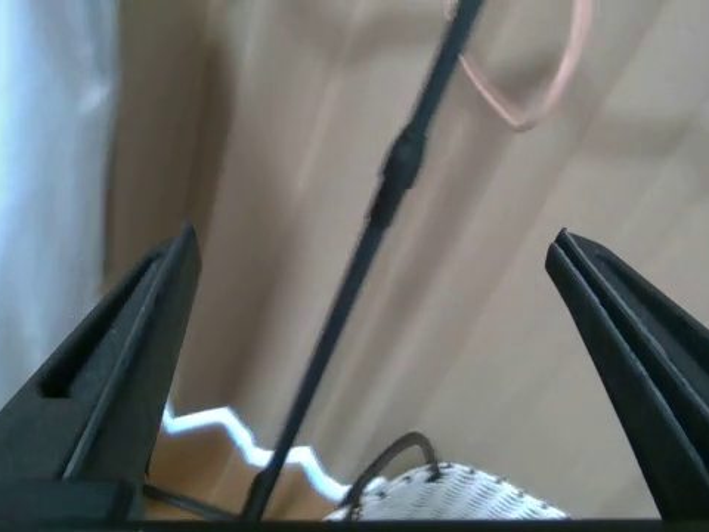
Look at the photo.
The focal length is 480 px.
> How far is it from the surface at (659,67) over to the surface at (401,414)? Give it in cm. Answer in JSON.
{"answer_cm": 71.9}
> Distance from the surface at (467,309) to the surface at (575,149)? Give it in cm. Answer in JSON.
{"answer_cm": 30.1}
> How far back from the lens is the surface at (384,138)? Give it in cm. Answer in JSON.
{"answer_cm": 65.1}
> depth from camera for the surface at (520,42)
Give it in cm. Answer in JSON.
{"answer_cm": 56.8}
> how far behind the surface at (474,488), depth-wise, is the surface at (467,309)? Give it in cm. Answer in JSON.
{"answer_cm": 16.8}
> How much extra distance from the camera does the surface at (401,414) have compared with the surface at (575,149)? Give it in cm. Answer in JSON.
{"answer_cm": 33.0}
